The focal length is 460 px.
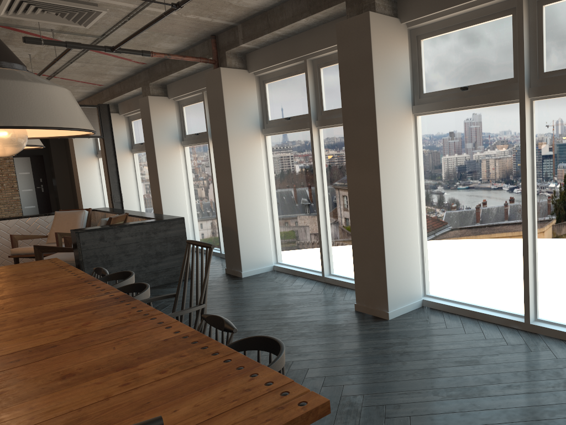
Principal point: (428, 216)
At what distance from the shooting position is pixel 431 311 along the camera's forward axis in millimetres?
4340

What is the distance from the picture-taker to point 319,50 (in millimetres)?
4919

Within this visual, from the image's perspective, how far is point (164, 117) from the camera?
25.5 feet

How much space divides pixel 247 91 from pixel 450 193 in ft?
11.2

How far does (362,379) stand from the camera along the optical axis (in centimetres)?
307

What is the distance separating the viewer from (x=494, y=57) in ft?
12.3

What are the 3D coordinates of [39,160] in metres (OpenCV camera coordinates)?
(-11.63, -1.68, 13.73)

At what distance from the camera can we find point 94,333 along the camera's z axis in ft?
6.37

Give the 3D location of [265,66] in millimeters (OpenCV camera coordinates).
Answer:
(-2030, -1857, 5681)

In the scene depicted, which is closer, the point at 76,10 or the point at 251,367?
the point at 251,367

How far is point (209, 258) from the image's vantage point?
256 centimetres

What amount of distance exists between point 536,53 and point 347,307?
2.89m

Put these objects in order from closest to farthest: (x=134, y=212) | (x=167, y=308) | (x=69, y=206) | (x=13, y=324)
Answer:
(x=13, y=324), (x=167, y=308), (x=134, y=212), (x=69, y=206)

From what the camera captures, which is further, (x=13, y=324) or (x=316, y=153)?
(x=316, y=153)

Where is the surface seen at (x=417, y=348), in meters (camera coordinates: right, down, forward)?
(-0.08, 1.00, 3.52)

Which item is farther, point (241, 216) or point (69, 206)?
point (69, 206)

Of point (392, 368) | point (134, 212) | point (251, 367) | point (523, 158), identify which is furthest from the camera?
point (134, 212)

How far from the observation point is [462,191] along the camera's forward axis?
411 centimetres

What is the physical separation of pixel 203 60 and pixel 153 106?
267 centimetres

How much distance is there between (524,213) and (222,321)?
2292 millimetres

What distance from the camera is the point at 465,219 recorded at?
413 centimetres

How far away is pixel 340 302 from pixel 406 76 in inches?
92.1

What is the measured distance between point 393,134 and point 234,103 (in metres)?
2.85
